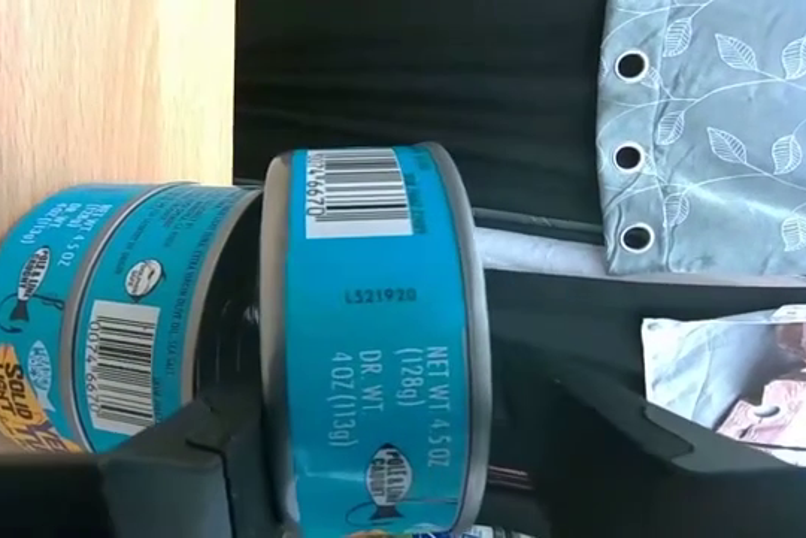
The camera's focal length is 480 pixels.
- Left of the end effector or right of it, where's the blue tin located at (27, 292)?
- Left.
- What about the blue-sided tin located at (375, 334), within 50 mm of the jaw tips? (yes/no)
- Yes.
